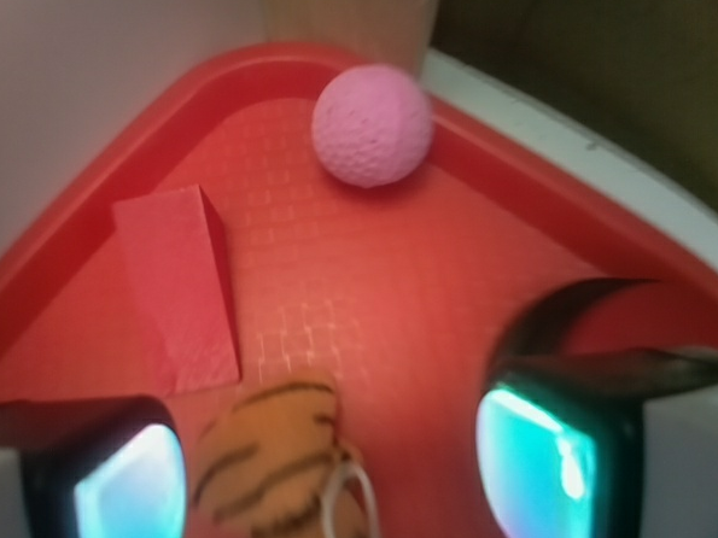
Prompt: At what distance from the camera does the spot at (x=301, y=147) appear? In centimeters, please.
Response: 16.1 cm

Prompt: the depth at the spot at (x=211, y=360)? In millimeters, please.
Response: 127 mm

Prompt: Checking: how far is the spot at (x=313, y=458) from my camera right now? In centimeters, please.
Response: 9.2 cm

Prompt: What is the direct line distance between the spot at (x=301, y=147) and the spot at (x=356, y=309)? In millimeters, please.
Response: 71 mm

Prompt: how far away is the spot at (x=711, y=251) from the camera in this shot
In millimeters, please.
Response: 158 mm

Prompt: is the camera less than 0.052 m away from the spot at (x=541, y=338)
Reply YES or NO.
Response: NO

